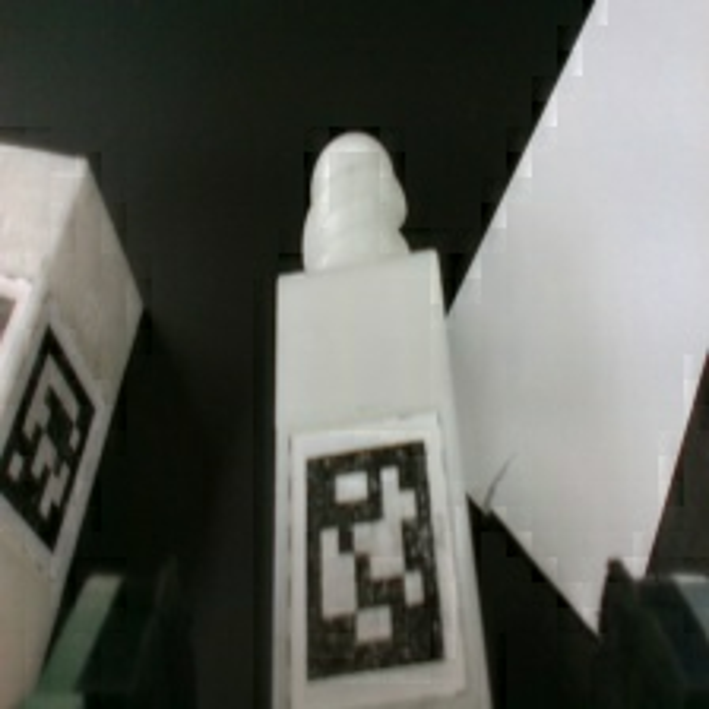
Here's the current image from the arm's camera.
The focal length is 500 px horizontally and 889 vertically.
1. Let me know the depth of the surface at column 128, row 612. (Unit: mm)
Somewhere near 74 millimeters.
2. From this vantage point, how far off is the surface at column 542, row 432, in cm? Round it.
It's about 11 centimeters away.
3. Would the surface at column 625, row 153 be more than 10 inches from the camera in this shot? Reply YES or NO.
NO
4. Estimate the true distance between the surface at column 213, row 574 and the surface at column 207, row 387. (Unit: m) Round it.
Close to 0.03 meters.
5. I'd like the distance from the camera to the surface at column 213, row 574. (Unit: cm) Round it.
About 11 centimeters.
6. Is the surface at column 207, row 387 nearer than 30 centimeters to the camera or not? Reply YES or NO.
YES
